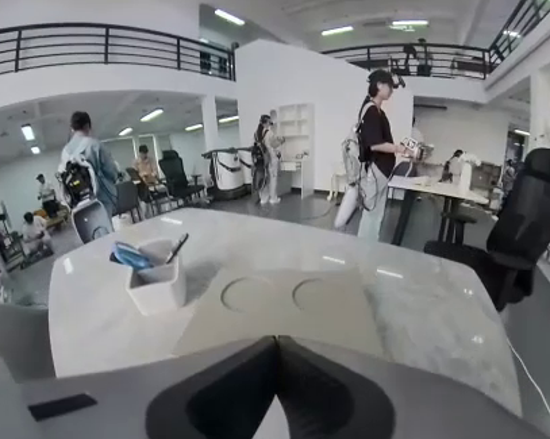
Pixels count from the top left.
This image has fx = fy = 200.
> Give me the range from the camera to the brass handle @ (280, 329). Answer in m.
I'd need a view that shows the brass handle, and this one doesn't.
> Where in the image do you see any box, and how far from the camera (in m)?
(280, 300), 0.27 m
